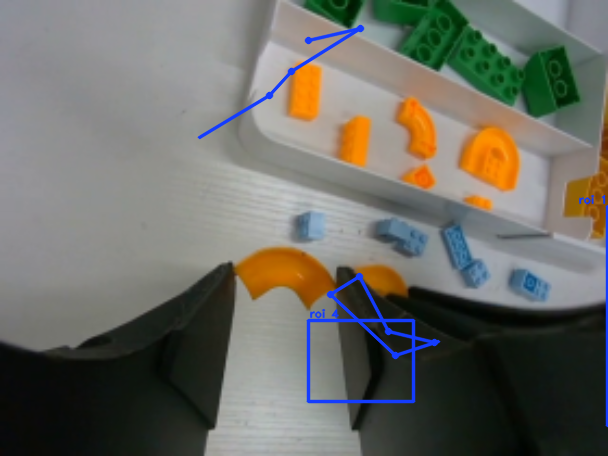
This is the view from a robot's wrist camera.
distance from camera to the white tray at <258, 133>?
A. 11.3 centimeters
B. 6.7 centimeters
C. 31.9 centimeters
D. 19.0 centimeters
D.
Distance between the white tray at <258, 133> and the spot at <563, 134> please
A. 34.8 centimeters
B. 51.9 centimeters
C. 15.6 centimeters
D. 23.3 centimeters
D.
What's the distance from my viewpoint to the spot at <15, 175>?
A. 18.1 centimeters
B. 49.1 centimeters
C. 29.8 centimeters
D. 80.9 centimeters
A.
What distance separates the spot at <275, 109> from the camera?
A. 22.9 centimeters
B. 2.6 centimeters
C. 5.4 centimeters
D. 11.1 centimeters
A.
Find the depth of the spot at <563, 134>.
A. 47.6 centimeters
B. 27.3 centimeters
B.
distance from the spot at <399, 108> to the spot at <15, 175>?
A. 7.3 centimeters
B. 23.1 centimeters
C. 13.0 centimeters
B.
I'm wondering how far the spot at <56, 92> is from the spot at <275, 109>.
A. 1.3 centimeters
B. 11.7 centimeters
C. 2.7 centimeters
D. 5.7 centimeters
B.
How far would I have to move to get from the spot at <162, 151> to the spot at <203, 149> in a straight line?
2.2 centimeters.
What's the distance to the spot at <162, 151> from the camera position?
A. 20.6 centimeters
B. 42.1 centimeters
A.
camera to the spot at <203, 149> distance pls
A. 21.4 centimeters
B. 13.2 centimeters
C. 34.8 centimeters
A.
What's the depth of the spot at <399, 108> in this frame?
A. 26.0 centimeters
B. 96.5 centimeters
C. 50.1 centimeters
A.
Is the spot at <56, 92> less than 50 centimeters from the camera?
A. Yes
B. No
A.
